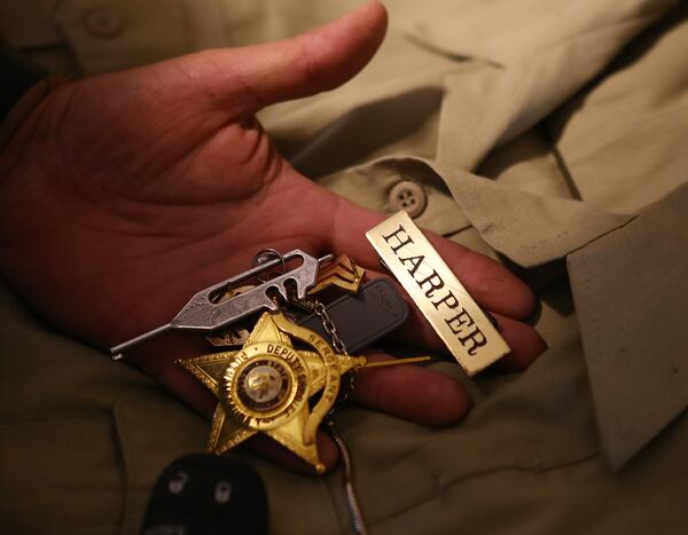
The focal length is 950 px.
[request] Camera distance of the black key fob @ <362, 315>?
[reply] approx. 32.6 cm
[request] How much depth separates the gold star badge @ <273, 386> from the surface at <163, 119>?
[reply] approx. 4.8 cm
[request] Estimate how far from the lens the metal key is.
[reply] approx. 32.8 cm
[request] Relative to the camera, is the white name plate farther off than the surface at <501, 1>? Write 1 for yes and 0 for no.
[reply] 0
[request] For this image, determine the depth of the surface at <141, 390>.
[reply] approx. 32.9 cm
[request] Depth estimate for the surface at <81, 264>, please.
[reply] approx. 34.8 cm
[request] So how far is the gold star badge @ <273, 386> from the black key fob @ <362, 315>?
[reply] approx. 4.0 cm
